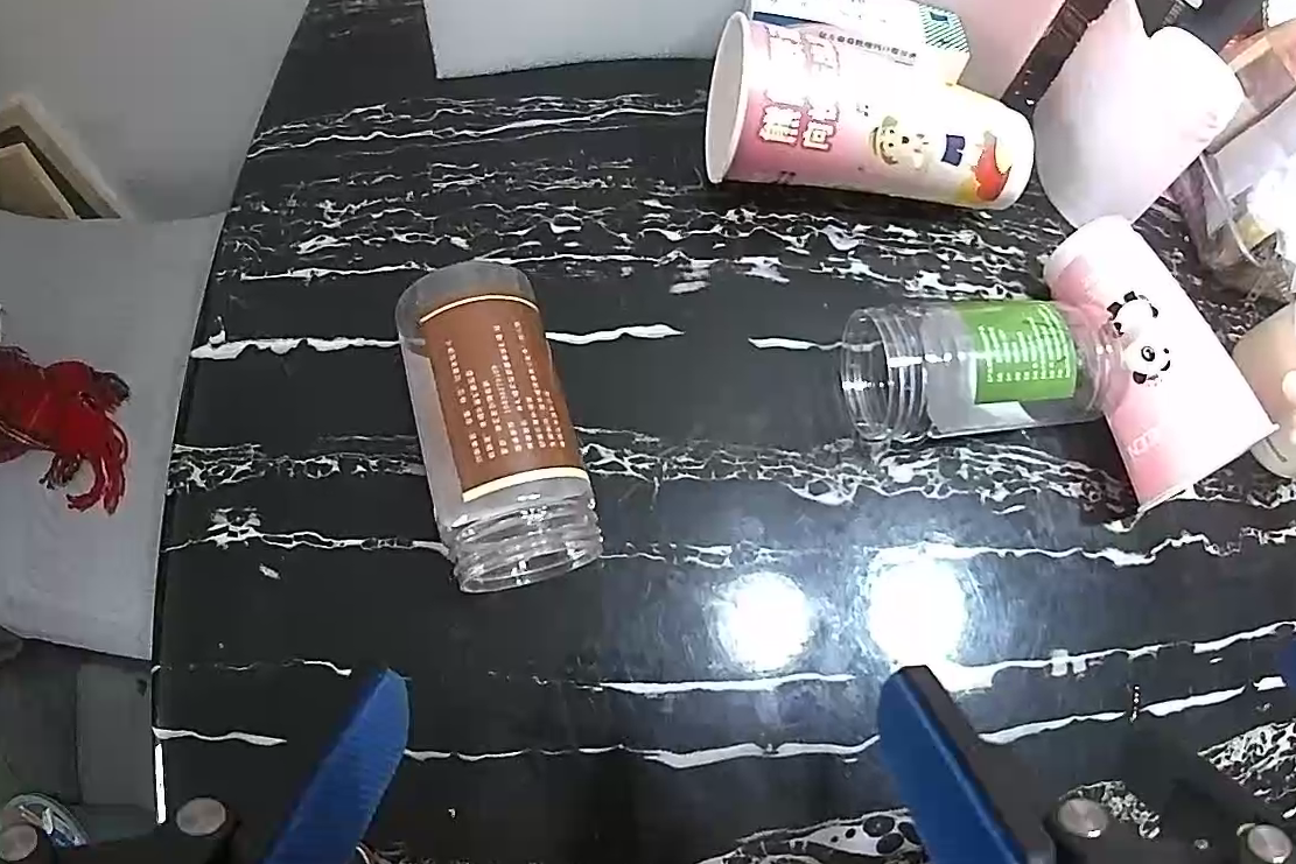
**Moving the green label at [1023, 343] horizontally to reach the larger pink cartoon paper cup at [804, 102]: right or left?**
left

**Horizontally in the photo, is the path from the larger pink cartoon paper cup to the brown label at [485, 343] to the right or to the left?**
left

**To get to the brown label at [485, 343], what vertical direction in the photo does the larger pink cartoon paper cup need to move in?**
down

**vertically in the picture, does the larger pink cartoon paper cup go down or up to reach the green label at [1023, 343]?**
down

**The brown label at [485, 343] narrower than 1.9cm? Write 1 for yes and 0 for no.**
0

